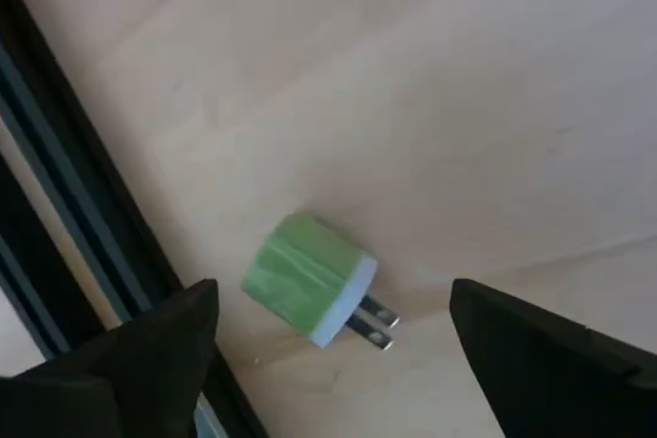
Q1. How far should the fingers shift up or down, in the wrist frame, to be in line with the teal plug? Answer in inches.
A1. up: 0.2 inches

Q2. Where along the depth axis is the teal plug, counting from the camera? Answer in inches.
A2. 4.2 inches

